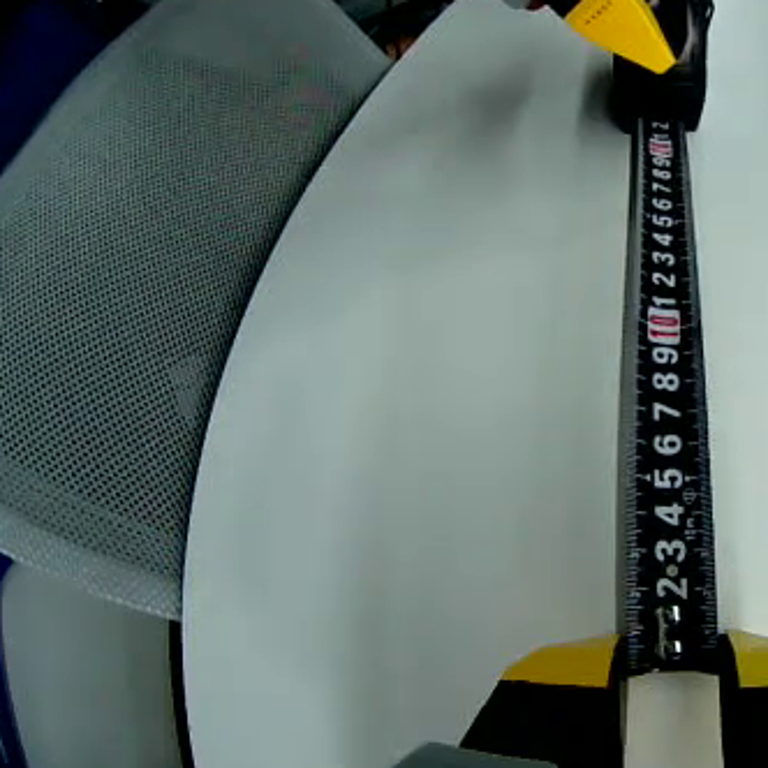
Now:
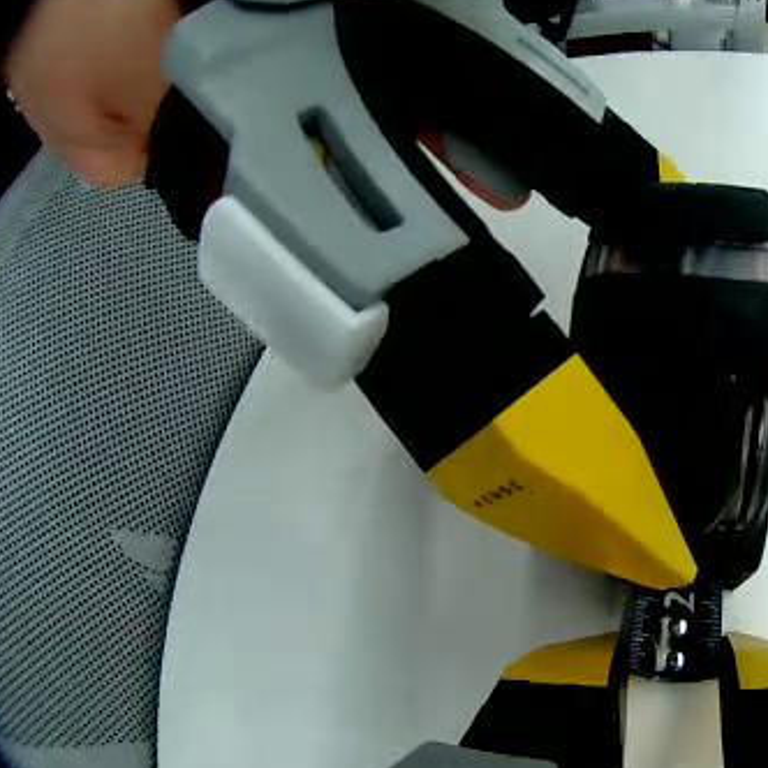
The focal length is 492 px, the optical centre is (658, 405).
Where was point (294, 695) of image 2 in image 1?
[396, 254]
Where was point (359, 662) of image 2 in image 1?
[458, 211]
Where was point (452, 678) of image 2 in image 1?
[529, 194]
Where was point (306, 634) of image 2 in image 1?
[411, 217]
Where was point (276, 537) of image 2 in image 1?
[383, 187]
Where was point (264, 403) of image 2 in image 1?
[358, 144]
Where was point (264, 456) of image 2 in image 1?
[365, 162]
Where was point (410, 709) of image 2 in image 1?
[498, 218]
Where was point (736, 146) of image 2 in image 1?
out of view
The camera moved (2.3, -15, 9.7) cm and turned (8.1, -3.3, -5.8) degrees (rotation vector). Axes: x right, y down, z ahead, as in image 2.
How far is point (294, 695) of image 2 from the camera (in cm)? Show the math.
Same point in image 1: (396, 254)
Lens distortion: too large to triangulate
Estimated depth ~ 11.0 cm
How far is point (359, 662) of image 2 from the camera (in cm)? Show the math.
Same point in image 1: (458, 211)
Lens distortion: too large to triangulate
Estimated depth ~ 11.9 cm
